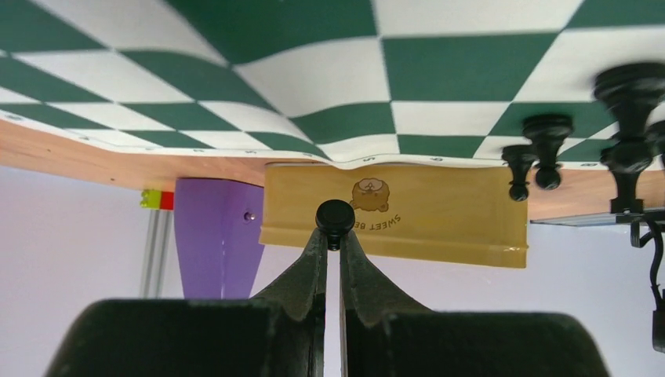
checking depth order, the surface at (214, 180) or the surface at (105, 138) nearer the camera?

The surface at (105, 138)

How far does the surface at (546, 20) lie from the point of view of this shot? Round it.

6 centimetres

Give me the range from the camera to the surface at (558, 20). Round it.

6 centimetres

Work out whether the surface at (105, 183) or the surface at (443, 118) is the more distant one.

The surface at (105, 183)

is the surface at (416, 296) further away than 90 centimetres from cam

No

